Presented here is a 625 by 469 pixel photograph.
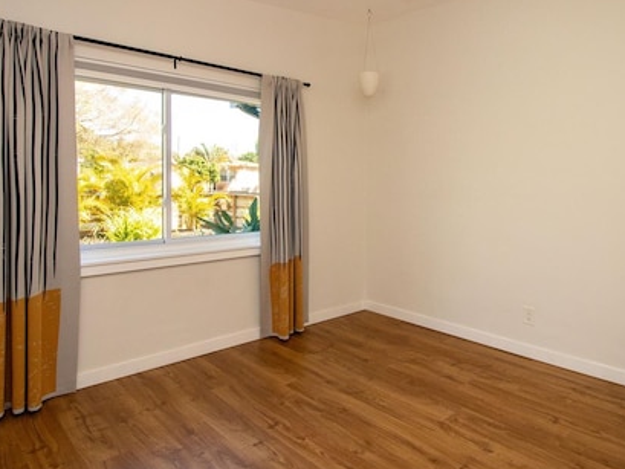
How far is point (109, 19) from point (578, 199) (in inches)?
127

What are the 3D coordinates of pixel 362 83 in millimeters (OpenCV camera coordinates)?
(447, -1323, 3656)

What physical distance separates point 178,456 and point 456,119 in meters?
2.88

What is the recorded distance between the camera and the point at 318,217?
3880mm

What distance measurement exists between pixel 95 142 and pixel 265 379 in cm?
188

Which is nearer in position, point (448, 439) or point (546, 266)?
point (448, 439)

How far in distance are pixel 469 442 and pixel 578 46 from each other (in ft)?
8.07

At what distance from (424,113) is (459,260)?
1.27 m

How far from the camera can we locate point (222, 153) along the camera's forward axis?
3494mm

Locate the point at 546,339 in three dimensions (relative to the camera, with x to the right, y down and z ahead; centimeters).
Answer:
(163, 73, 294)

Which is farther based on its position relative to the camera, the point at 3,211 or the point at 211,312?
the point at 211,312

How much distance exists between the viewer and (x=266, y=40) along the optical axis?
3.41 meters

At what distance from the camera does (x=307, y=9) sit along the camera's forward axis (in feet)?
11.5

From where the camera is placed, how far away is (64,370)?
2.74m

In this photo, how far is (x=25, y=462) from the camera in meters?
2.15

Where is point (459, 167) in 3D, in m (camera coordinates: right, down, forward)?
(1.19, -0.54, 3.35)

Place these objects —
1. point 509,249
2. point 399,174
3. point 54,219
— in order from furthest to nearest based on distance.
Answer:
point 399,174 → point 509,249 → point 54,219

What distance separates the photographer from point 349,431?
7.42 feet

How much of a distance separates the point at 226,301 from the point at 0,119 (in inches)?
71.1

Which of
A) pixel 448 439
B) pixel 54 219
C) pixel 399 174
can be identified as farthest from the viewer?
pixel 399 174

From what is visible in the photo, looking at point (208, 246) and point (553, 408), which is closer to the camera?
point (553, 408)

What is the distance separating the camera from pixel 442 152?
3.47 metres

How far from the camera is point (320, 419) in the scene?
94.1 inches
